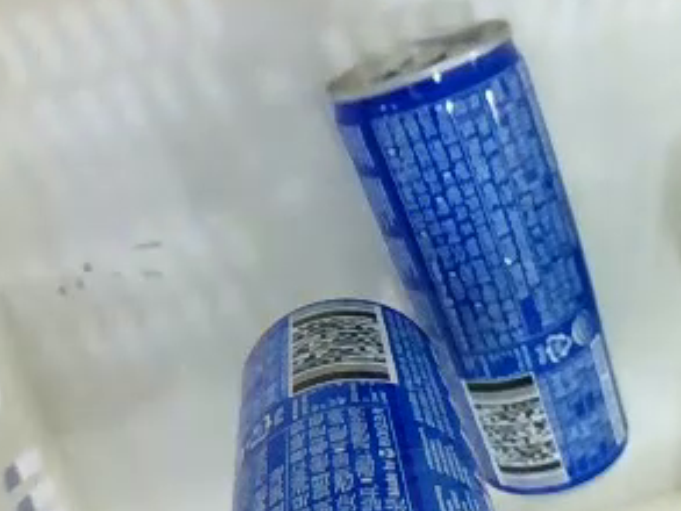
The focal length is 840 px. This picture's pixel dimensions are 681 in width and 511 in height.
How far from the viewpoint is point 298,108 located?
0.243m

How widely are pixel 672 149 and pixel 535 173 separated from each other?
81mm

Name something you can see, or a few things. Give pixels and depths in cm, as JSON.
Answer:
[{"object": "basket floor", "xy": [149, 182], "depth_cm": 24.4}]

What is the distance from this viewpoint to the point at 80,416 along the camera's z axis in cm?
26.4

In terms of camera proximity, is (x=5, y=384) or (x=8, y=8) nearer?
(x=8, y=8)

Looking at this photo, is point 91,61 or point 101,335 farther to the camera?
point 101,335

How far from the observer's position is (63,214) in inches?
9.60

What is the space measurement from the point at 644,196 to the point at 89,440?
0.201 meters

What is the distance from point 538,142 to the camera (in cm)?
21.0

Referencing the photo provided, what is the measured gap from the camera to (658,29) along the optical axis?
0.248 metres

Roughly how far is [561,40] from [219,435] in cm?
16.7

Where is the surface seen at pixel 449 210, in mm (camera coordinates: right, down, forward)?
(27, -12, 208)

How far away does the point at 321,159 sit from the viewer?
0.249 m

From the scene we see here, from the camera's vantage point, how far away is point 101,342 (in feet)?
0.845

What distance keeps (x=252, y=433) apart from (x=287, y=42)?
4.59 inches

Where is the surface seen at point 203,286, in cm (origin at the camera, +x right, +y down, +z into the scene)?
(-4.2, 0.9, 25.7)

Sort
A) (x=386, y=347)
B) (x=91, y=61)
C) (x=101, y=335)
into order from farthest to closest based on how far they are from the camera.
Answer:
(x=101, y=335), (x=91, y=61), (x=386, y=347)

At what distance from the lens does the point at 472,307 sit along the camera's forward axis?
21.7 cm
